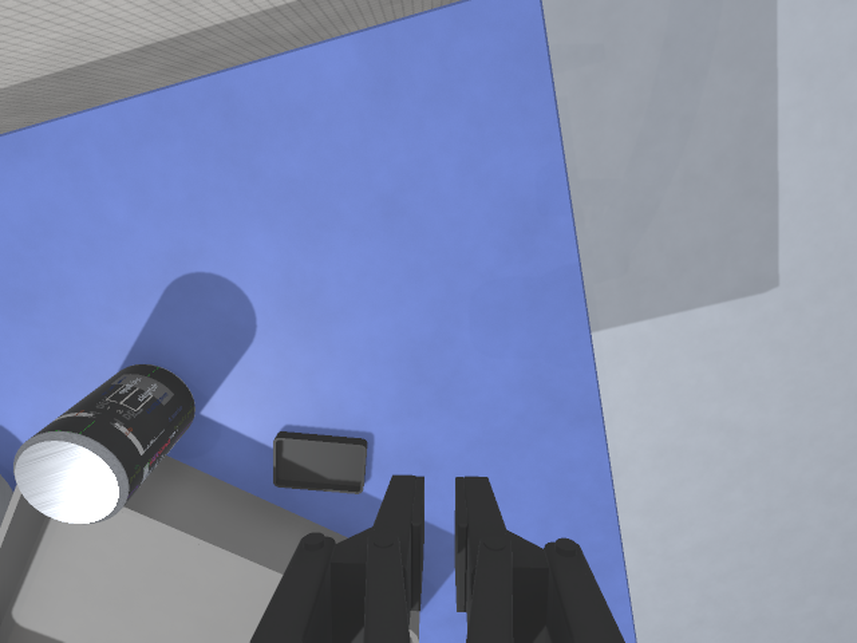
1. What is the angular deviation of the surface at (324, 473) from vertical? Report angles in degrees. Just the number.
90
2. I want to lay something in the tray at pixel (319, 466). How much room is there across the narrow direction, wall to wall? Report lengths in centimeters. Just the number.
4.8
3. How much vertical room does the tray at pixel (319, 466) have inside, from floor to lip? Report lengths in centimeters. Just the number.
0.8
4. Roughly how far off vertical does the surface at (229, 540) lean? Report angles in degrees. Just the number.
0
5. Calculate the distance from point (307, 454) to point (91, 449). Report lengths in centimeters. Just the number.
17.1
